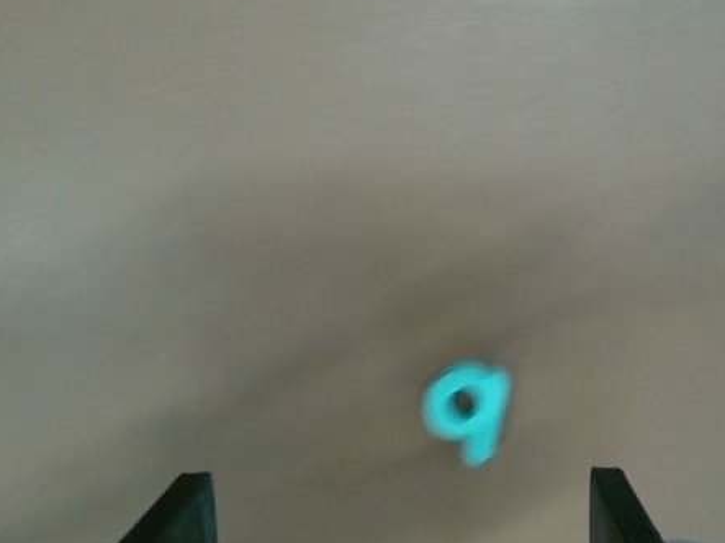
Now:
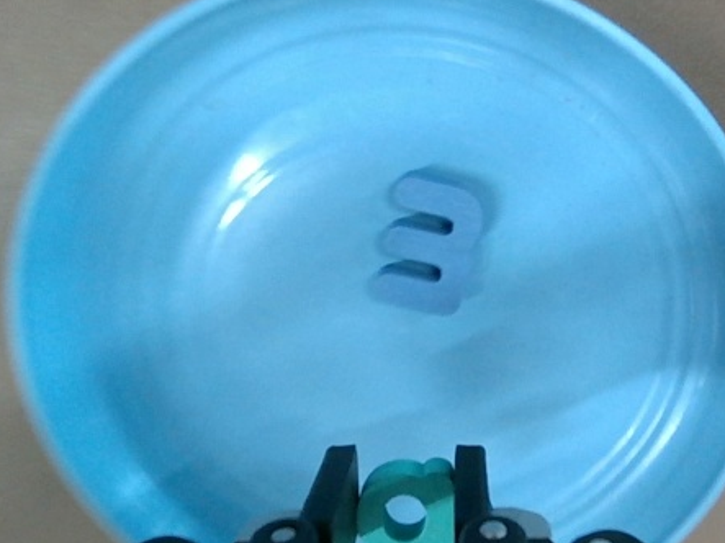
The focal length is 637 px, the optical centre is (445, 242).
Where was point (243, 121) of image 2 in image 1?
out of view
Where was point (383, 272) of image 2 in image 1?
out of view
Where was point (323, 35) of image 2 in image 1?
out of view
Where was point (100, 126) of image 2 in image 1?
out of view
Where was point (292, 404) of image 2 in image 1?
out of view
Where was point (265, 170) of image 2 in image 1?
out of view
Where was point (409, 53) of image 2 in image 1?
out of view
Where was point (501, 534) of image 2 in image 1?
on the gripper
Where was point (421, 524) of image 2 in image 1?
out of view
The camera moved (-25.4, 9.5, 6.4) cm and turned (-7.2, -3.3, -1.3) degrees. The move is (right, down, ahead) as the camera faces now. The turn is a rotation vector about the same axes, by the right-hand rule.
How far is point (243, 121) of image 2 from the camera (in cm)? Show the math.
In image 1: out of view, so can't triangulate
Estimated depth ≈ 16.3 cm
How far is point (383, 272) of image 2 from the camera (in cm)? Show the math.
In image 1: out of view, so can't triangulate
Estimated depth ≈ 17.3 cm
